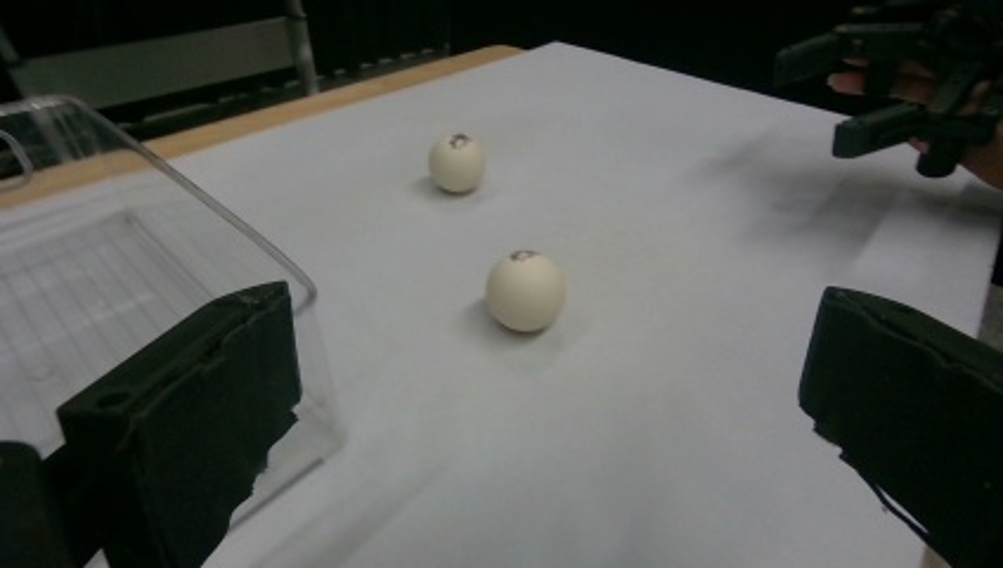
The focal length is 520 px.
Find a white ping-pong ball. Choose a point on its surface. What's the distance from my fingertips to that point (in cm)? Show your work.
Where the fingertips would meet: pixel (545, 318), depth ~ 11.4 cm
White ping-pong ball: pixel (528, 289), depth ~ 24.5 cm
Forward = object depth - fingertip depth = 24.5 - 11.4 = 13.1 cm
Right of the fingertips ~ 0.3 cm
Down from the fingertips ~ -0.5 cm
Distance = sqrt(forward**2 + right**2 + down**2) = sqrt(13.1**2 + 0.3**2 + (-0.5)**2) = 13.1 cm
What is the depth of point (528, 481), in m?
0.20
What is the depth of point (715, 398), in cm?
23.9
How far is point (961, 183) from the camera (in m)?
0.41
